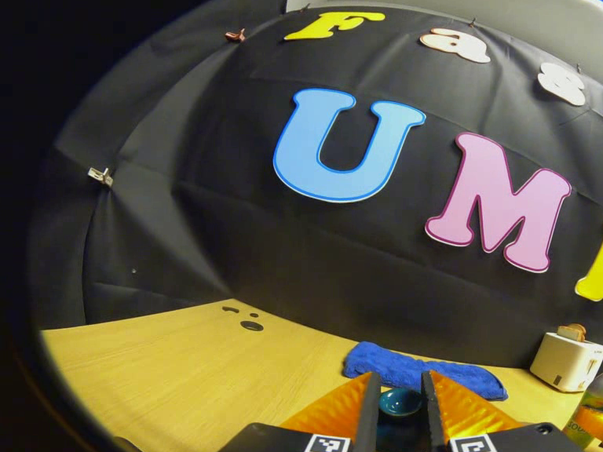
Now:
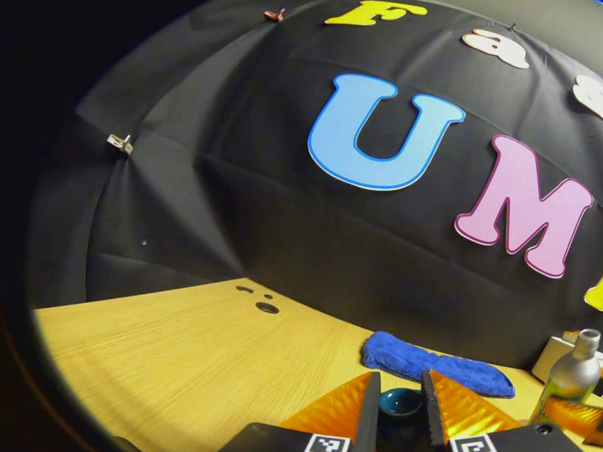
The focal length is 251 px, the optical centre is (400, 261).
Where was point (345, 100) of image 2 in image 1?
[306, 115]
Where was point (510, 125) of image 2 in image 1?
[474, 122]
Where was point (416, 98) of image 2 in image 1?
[375, 106]
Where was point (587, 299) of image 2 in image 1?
[579, 290]
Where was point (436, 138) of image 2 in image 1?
[398, 143]
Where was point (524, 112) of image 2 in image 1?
[487, 107]
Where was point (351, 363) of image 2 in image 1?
[332, 374]
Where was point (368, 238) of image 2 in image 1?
[341, 250]
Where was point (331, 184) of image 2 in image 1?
[299, 200]
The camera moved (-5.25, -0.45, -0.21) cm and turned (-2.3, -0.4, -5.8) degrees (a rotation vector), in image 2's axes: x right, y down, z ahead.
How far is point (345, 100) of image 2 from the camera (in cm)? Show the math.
Match in image 1: (306, 115)
Lens distortion: too large to triangulate
Depth by eye: about 46.8 cm
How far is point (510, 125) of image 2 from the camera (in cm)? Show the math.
Match in image 1: (474, 122)
Lens distortion: too large to triangulate
Depth by eye: about 53.1 cm
